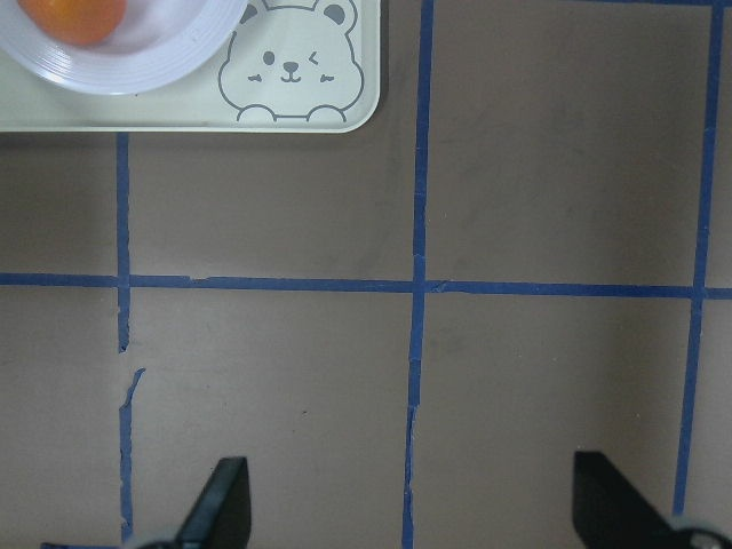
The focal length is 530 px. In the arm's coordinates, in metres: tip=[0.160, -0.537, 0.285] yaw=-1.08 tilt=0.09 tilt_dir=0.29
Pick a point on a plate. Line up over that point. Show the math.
Plate: at (164, 39)
Going straight down, the gripper lands at: (378, 334)
Gap right in the image ≈ -0.163 m
Gap up in the image ≈ 0.240 m
Image right, in the arm's axes = (cos(yaw), sin(yaw)) = (cos(-1.08), sin(-1.08)) = (0.471, -0.882)
Image up, in the arm's axes = (-sin(yaw), cos(yaw)) = (0.882, 0.471)
Move = gap right · image right + gap up · image up = -0.163 · (0.471, -0.882) + 0.240 · (0.882, 0.471) = (0.135, 0.257) m
Target = tip + move = (0.160, -0.537) + (0.135, 0.257) = (0.295, -0.280) m
Length of the move = √(0.135² + 0.257²) = 0.290 m
Lined up already (within 0.02 m)? 0.290 ≥ 0.02, so no
